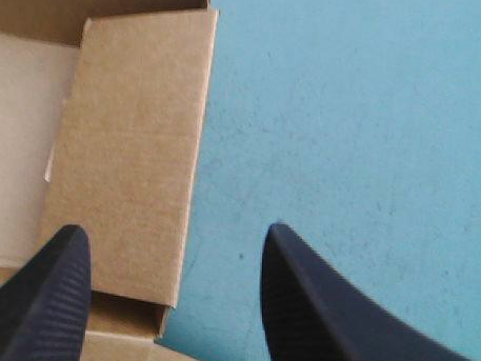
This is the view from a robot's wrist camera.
to reach the box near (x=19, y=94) do the jaws go right?
1) No
2) Yes
Answer:
1) No
Tell me the distance between the camera and the box.
1) 39.7 cm
2) 20.0 cm
Answer:
1) 39.7 cm
